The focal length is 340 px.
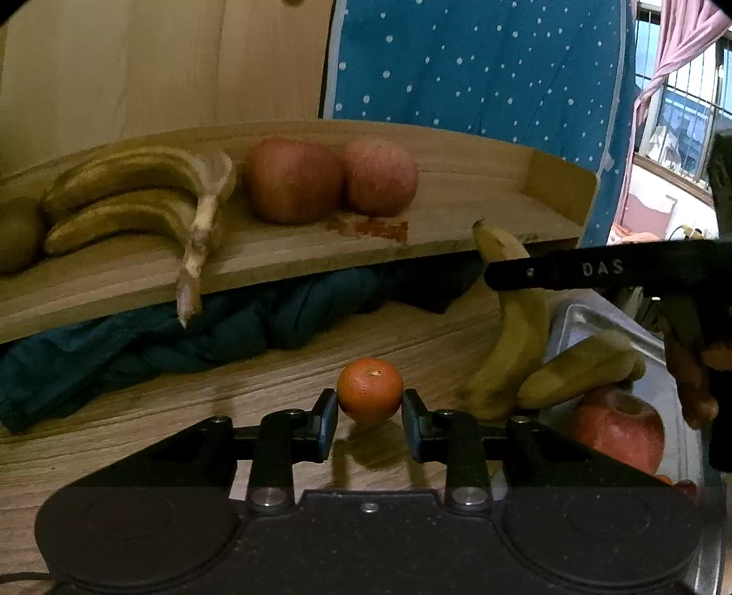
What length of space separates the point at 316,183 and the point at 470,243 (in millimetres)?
131

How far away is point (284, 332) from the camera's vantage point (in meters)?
0.215

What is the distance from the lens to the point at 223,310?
19.1 centimetres

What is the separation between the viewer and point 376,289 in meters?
0.249

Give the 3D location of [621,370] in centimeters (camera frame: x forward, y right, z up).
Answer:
(16.2, 15.1, -3.3)

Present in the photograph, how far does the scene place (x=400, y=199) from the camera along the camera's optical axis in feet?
0.820

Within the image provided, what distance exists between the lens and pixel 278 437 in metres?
0.087

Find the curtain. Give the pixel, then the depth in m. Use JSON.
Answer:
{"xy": [481, 69], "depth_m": 0.294}

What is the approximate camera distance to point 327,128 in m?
0.254

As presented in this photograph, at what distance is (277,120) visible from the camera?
0.235 m

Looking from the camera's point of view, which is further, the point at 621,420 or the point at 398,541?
the point at 621,420

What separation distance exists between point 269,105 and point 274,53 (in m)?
0.046

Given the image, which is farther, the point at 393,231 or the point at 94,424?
the point at 393,231

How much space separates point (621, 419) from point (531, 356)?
6.7 cm

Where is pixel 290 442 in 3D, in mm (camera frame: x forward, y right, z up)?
(86, -21, -34)

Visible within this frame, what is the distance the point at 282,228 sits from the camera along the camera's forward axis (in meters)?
0.221

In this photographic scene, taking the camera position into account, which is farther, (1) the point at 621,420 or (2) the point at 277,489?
(1) the point at 621,420

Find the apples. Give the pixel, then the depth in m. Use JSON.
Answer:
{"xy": [293, 181], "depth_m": 0.203}

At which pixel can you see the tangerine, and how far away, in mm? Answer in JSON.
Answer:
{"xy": [371, 396], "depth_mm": 144}

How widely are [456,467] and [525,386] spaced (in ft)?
0.403
